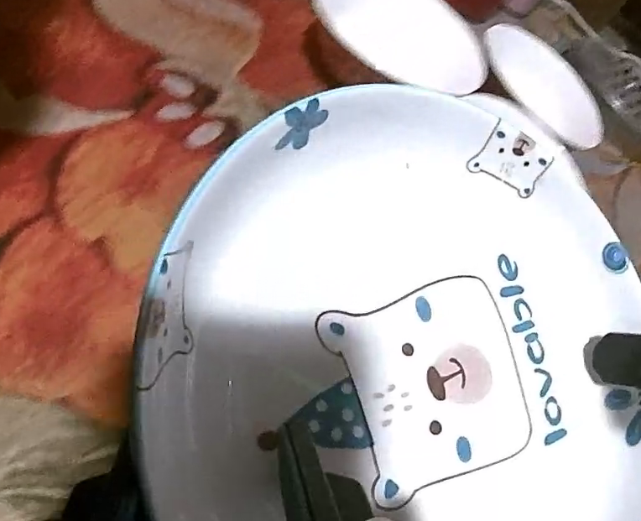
### Can you measure the surface at [190, 121] to the surface at [156, 57] in inches? Format: JSON
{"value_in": 2.0}

### Depth to the surface at [524, 393], please. [inches] Format: JSON
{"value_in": 6.5}

### Depth ordering question: the surface at [278, 153] in front of the surface at [155, 200] relative to the camera? Format: JSON
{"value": true}

